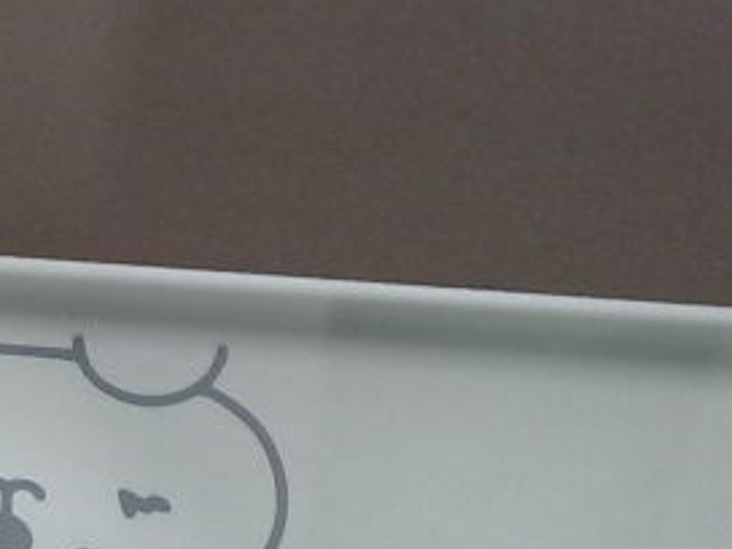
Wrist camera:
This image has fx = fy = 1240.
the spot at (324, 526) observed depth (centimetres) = 22.6
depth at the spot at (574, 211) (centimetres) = 22.7
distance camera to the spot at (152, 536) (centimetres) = 22.6
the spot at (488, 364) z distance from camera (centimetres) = 22.6
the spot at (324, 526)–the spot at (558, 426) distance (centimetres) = 4.5
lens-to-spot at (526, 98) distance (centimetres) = 22.6
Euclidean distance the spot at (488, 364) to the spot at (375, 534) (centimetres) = 3.7
